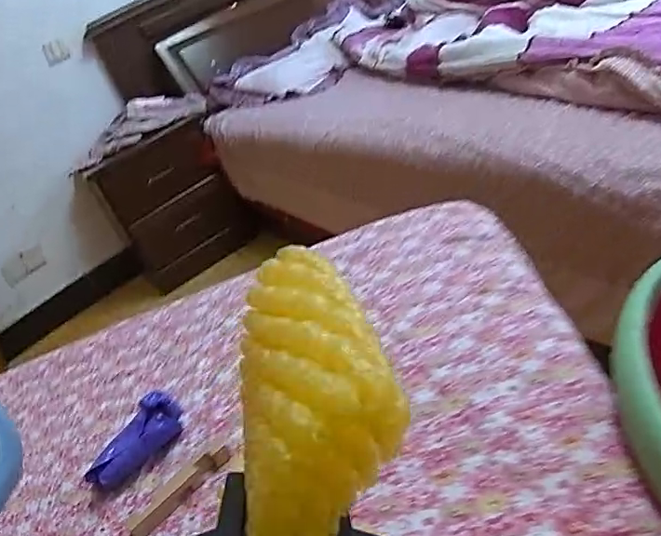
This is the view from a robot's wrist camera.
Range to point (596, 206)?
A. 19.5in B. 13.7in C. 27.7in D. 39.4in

C.

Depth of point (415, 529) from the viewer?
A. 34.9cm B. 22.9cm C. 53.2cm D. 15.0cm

B.

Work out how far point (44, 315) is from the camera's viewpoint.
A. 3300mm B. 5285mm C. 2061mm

C.

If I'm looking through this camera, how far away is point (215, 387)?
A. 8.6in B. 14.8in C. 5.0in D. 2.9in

B.

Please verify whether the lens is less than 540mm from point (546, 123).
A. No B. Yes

A.

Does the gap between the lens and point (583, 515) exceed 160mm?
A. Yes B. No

A.

